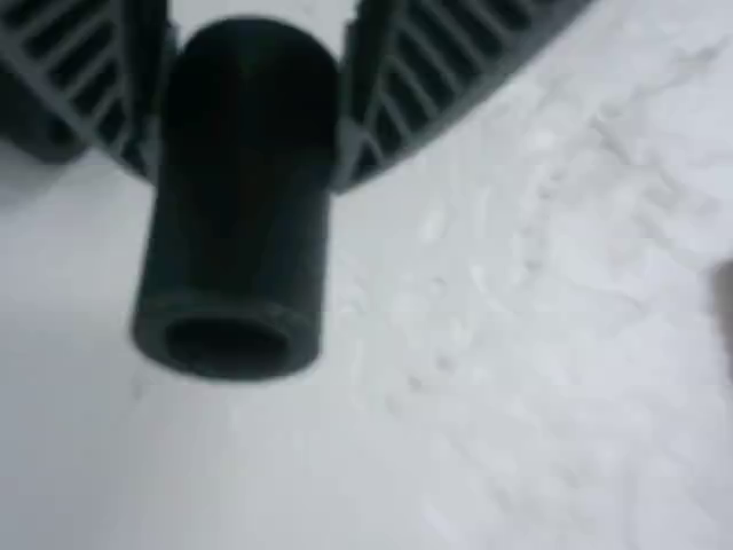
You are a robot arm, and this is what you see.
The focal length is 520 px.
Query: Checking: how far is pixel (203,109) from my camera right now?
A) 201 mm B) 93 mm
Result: B) 93 mm
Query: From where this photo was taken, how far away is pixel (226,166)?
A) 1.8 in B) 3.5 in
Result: B) 3.5 in
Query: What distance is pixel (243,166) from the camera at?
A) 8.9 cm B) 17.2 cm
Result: A) 8.9 cm
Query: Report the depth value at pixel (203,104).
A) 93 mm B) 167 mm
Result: A) 93 mm
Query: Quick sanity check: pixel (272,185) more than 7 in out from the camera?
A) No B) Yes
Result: A) No
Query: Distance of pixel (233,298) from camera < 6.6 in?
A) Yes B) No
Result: A) Yes
